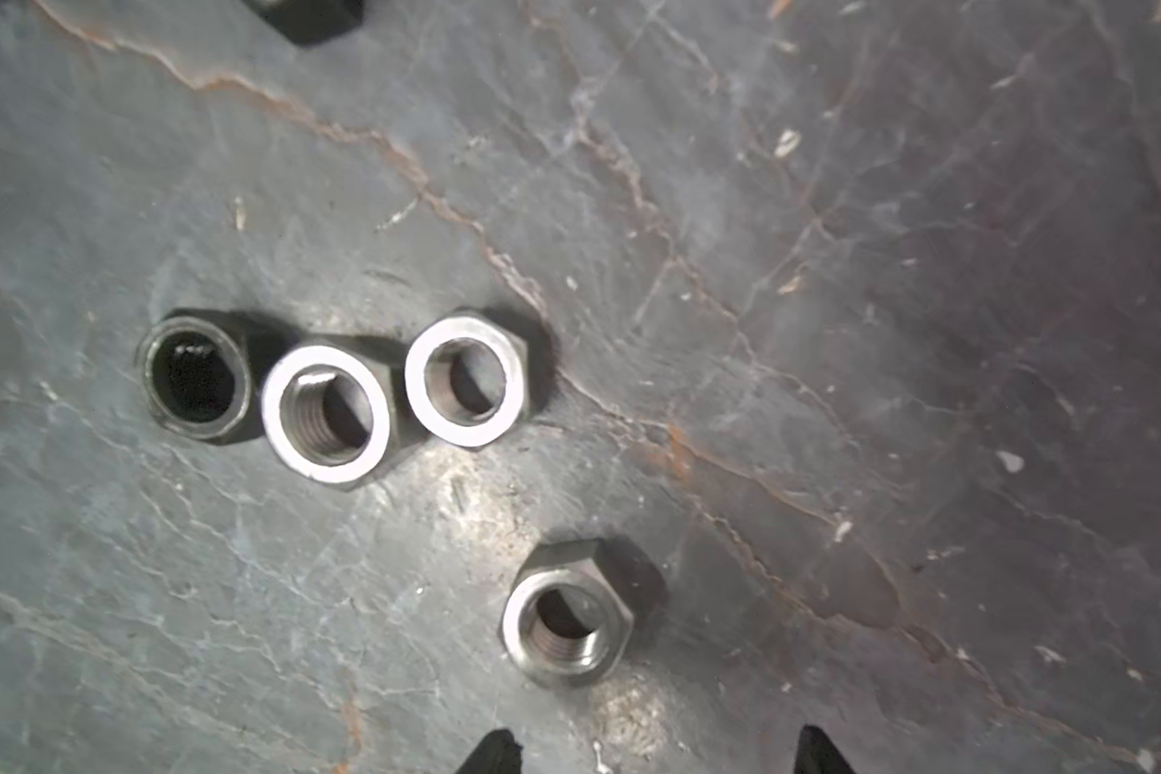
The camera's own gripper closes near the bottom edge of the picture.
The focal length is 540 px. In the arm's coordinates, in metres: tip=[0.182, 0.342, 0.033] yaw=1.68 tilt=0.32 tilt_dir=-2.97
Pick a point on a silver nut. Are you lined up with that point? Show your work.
Silver nut: at (570, 617)
Spot straight below the gripper: (652, 693)
Offset right in the picture ≈ -0.017 m
Offset up in the picture ≈ 0.017 m
Picture right, in the arm's axes = (cos(yaw), sin(yaw)) = (cos(1.68), sin(1.68)) = (-0.109, 0.994)
Picture up, in the arm's axes = (-sin(yaw), cos(yaw)) = (-0.994, -0.109)
Move = offset right × picture right + offset up × picture up = -0.017 × (-0.109, 0.994) + 0.017 × (-0.994, -0.109) = (-0.015, -0.019) m
Goal = tip + move = (0.182, 0.342) + (-0.015, -0.019) = (0.167, 0.323) m
Length of the move = √((-0.015)² + (-0.019)²) = 0.024 m
Lined up (within 0.02 m)? 0.024 ≥ 0.02, so no
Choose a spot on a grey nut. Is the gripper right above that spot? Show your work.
Grey nut: at (340, 426)
Spot straight below the gripper: (652, 693)
Offset right in the picture ≈ -0.061 m
Offset up in the picture ≈ 0.054 m
Picture right, in the arm's axes = (cos(yaw), sin(yaw)) = (cos(1.68), sin(1.68)) = (-0.109, 0.994)
Picture up, in the arm's axes = (-sin(yaw), cos(yaw)) = (-0.994, -0.109)
Move = offset right × picture right + offset up × picture up = -0.061 × (-0.109, 0.994) + 0.054 × (-0.994, -0.109) = (-0.047, -0.067) m
Goal = tip + move = (0.182, 0.342) + (-0.047, -0.067) = (0.135, 0.275) m
Length of the move = √((-0.047)² + (-0.067)²) = 0.082 m
Lined up (within 0.02 m)? 0.082 ≥ 0.02, so no
